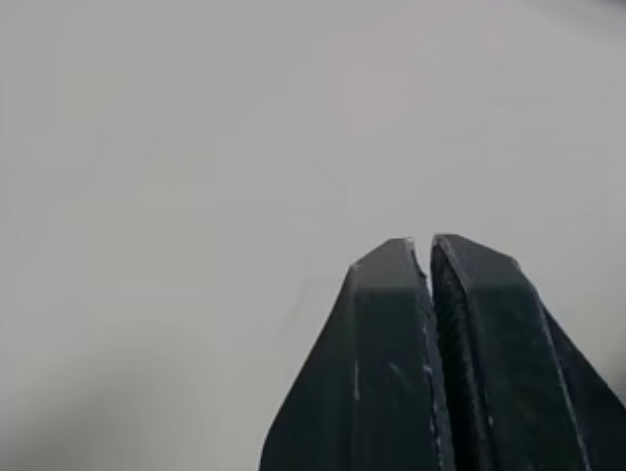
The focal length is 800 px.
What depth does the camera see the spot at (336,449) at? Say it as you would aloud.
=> six centimetres
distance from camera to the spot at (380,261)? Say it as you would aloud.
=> nine centimetres
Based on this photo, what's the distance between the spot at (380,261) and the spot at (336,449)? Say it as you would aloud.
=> three centimetres
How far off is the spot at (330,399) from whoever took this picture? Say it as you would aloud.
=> seven centimetres
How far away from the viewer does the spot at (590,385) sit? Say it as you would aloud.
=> seven centimetres
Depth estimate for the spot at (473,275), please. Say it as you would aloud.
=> eight centimetres
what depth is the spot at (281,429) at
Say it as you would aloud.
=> seven centimetres
